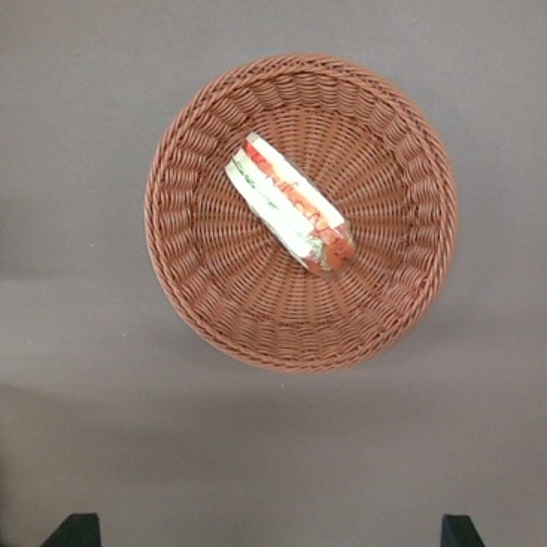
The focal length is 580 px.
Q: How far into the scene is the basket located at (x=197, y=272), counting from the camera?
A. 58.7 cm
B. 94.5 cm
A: A
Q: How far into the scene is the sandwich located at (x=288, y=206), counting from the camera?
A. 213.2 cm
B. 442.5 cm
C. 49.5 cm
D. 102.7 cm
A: C
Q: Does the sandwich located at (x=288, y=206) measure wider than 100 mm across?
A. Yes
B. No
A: B
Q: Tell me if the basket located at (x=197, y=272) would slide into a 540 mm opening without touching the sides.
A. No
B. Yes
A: B
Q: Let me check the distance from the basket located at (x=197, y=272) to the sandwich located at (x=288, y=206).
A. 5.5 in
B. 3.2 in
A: A
